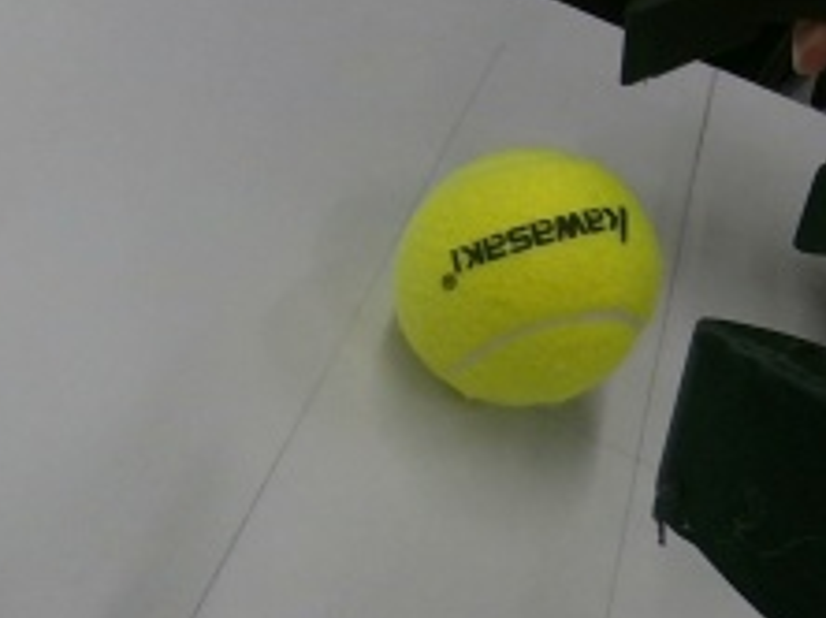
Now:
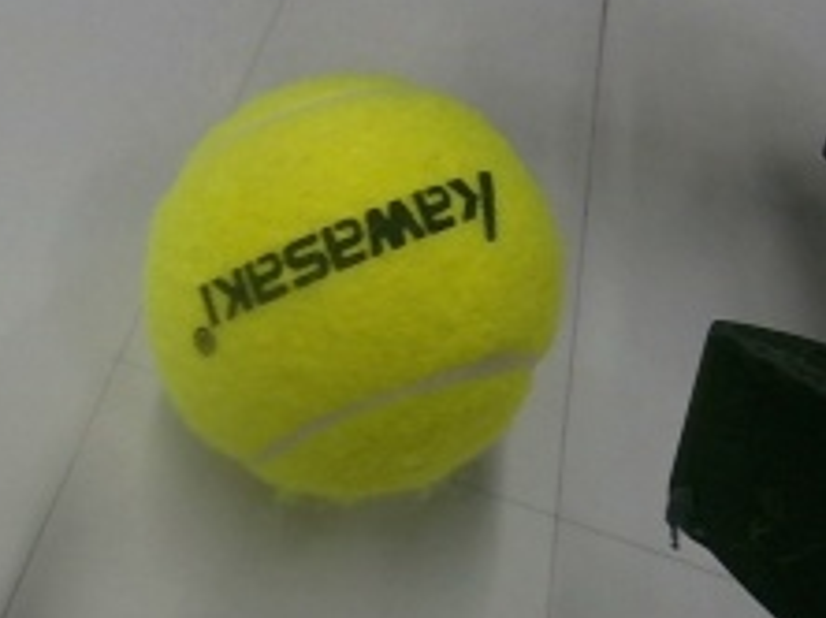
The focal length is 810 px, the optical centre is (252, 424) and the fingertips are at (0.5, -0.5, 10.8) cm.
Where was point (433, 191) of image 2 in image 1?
[593, 210]
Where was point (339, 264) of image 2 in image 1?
[538, 242]
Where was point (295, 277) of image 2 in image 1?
[512, 247]
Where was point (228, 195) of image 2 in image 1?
[474, 202]
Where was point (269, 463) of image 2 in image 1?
[471, 365]
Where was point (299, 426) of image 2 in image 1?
[499, 336]
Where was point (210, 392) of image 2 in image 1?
[444, 314]
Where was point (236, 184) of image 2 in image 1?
[479, 197]
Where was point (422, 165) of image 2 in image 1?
[588, 196]
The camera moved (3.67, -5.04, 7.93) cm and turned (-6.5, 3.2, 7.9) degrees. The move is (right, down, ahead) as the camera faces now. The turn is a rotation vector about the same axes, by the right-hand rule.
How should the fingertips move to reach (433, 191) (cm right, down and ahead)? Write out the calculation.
Same point in image 1: (593, 210)
Lens distortion: small
Corrected for the turn = (593, 210) rotated by (6.5, -3.2, -7.9) degrees = (514, 71)
Disparity in y = 71 - 191 = -120 px
Pixels from centre = 71 - 424 = -353 px
Depth = (focal length * move down - pixels from centre * move ahead) / disparity = (810 * (-5.04) - (-353) * 7.93) / (-120) = (-4082.4 - (-2799.29)) / (-120) = -1283.11 / (-120) = 10.7 cm
Right of the camera = (x - centre x) * depth / focal length = (433 - 252) * 10.7 / 810 = 2.4 cm
Down from the camera = (y - centre y) * depth / focal length = (191 - 424) * 10.7 / 810 = -3.1 cm
From the fingertips = (right, down, depth) - fingertips = (2.4, -3.1, 10.7) - (0.5, -0.5, 10.8) = (1.9, -2.6, -0.1) cm
If I closed now, would that point be between the fingertips? no
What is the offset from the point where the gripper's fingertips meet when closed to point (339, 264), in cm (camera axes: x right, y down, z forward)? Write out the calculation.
Same point in image 1: (538, 242)
Lens distortion: small
Corrected for the turn = (538, 242) rotated by (6.5, -3.2, -7.9) degrees = (463, 111)
Disparity in y = 111 - 264 = -153 px
Pixels from centre = 111 - 424 = -313 px
Depth = (focal length * move down - pixels from centre * move ahead) / disparity = (810 * (-5.04) - (-313) * 7.93) / (-153) = (-4082.4 - (-2482.09)) / (-153) = -1600.31 / (-153) = 10.5 cm
Right of the camera = (x - centre x) * depth / focal length = (339 - 252) * 10.5 / 810 = 1.1 cm
Down from the camera = (y - centre y) * depth / focal length = (264 - 424) * 10.5 / 810 = -2.1 cm
From the fingertips = (right, down, depth) - fingertips = (1.1, -2.1, 10.5) - (0.5, -0.5, 10.8) = (0.6, -1.6, -0.3) cm
If I closed now, would that point be between the fingertips? maybe
